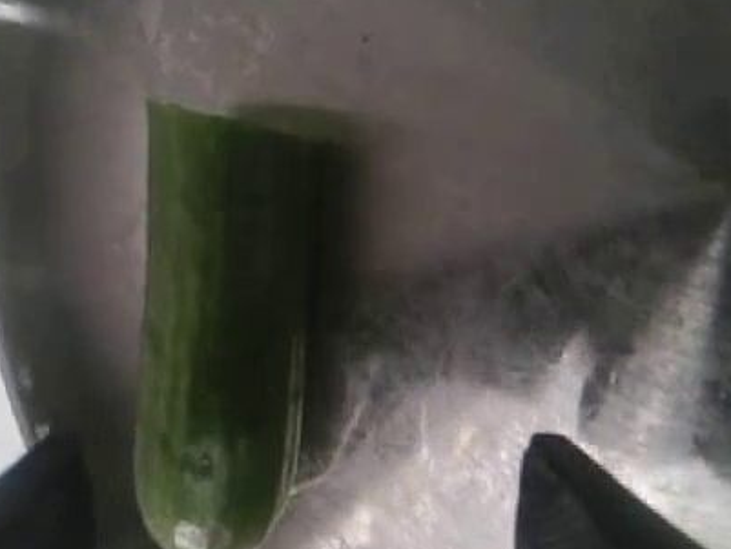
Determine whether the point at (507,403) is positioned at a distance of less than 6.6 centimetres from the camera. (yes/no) no
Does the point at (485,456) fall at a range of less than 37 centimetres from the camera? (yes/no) yes
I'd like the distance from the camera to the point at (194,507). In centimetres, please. Roughly 13.7 centimetres.
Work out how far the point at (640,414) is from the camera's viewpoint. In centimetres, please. It's roughly 14.3 centimetres from the lens.
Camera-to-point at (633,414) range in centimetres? Depth: 14.3 centimetres.
